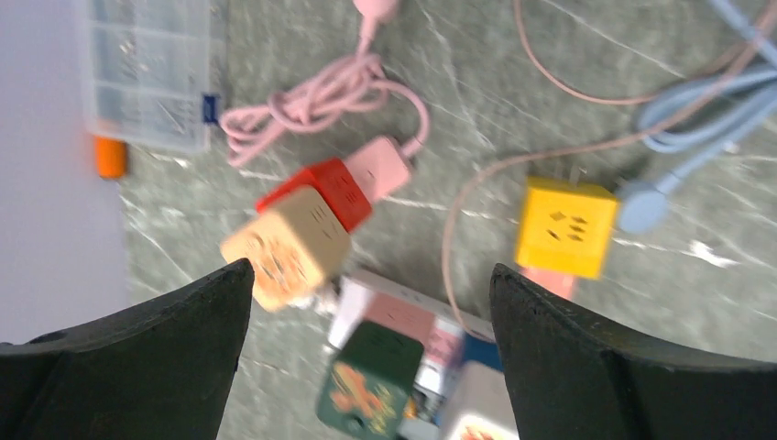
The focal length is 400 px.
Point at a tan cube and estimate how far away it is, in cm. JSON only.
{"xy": [292, 242], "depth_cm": 23.8}
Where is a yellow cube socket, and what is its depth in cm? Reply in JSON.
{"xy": [567, 217], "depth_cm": 27.3}
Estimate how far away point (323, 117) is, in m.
0.326
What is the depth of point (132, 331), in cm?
8.0
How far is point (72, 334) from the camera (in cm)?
7.9
